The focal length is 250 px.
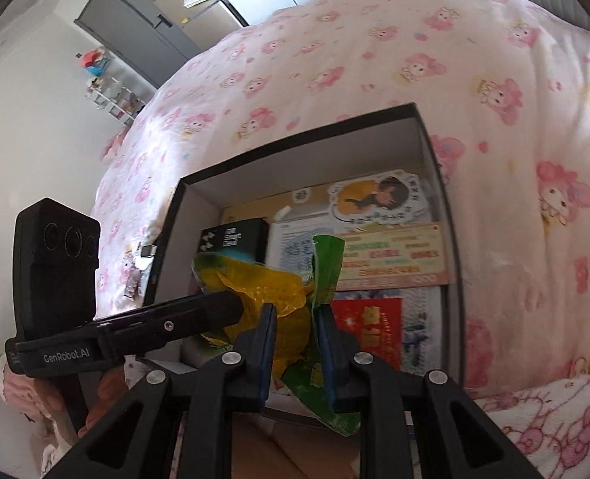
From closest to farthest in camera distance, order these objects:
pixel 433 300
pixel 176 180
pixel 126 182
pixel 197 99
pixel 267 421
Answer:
pixel 433 300 → pixel 267 421 → pixel 176 180 → pixel 197 99 → pixel 126 182

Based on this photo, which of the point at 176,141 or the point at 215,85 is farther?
the point at 215,85

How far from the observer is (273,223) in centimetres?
27.5

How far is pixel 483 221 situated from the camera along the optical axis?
0.182 meters

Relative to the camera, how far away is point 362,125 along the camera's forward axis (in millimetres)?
196

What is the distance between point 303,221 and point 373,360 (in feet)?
0.623

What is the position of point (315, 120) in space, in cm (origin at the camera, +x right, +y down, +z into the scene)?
(3.1, -18.2, 34.7)

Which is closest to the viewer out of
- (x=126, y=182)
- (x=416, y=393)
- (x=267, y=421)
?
(x=416, y=393)

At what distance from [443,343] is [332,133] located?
20.0 centimetres

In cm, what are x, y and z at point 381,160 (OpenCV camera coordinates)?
(8.6, -8.0, 23.0)

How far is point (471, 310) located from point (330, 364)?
162 millimetres

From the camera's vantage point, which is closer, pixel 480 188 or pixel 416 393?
pixel 416 393

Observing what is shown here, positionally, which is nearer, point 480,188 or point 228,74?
point 480,188

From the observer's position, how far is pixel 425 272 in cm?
17.8

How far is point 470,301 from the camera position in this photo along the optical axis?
16.6cm

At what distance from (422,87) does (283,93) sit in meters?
0.263

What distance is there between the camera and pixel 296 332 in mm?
124

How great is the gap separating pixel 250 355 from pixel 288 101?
1.435ft

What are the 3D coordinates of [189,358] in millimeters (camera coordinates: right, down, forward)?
(-127, 143, 255)

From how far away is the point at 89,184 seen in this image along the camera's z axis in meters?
1.579

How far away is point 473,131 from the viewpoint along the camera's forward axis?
0.213 m

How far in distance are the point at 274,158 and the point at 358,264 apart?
0.135 m

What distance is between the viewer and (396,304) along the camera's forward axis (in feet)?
0.593
